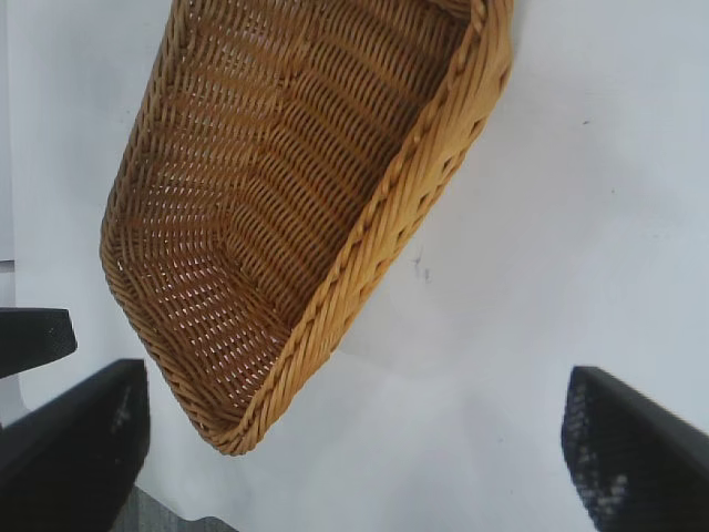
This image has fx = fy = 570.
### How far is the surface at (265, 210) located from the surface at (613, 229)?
Straight line: 8.9 inches.

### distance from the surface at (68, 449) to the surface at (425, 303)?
Estimated: 9.5 inches.

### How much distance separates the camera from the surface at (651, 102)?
About 9.4 inches.

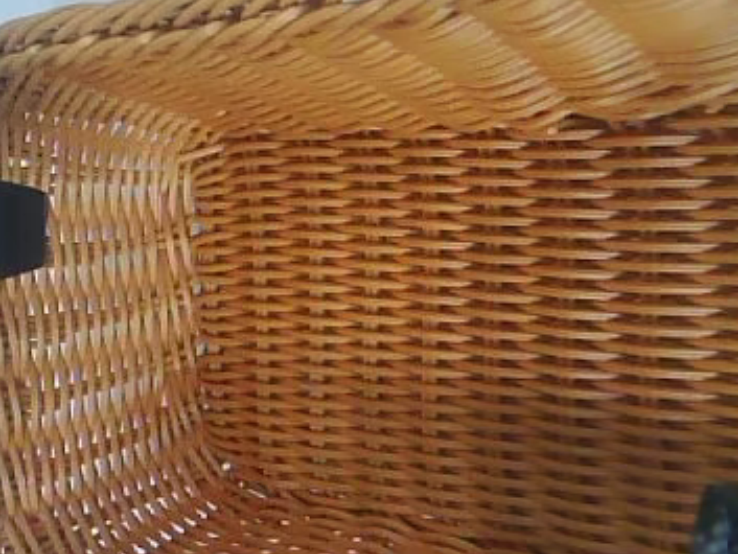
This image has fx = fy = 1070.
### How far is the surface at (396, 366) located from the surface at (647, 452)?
Straight line: 3.1 inches.

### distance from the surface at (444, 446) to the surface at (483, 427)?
Estimated: 0.6 inches.

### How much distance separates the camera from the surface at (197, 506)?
About 14.0 inches.

